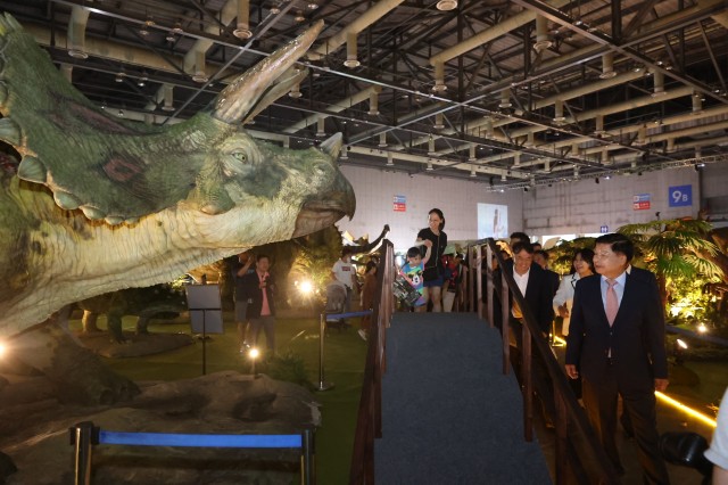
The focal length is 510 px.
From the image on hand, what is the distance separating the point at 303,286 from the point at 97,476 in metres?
11.4

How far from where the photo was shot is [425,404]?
414 cm

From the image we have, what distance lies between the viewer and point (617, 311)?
11.2 ft

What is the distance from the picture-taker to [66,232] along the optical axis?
1.97 meters

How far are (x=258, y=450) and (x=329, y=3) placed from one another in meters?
9.15

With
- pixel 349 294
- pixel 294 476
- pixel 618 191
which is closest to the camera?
pixel 294 476

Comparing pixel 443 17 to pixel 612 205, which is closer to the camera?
pixel 443 17

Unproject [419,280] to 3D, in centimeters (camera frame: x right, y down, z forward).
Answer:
(78, 54, 717)

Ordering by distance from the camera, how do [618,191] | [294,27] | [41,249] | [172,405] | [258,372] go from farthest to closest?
[618,191], [294,27], [258,372], [172,405], [41,249]

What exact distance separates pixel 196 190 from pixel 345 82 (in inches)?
547

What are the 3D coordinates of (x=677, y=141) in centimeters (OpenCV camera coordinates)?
(1297, -417, 2108)

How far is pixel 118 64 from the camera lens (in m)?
11.8

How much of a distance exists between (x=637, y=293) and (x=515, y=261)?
2.05 m

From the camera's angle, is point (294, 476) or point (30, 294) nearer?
point (30, 294)

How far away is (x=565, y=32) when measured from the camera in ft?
39.6

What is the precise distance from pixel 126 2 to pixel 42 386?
724 cm

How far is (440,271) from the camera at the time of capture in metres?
7.02

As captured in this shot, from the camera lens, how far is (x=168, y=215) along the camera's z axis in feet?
6.82

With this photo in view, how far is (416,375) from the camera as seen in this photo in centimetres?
452

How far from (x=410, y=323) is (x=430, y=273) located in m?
1.54

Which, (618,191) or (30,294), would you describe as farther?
(618,191)

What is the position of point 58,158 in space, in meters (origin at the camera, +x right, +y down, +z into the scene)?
(-0.94, -0.26, 1.56)

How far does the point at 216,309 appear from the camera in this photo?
6.82 meters
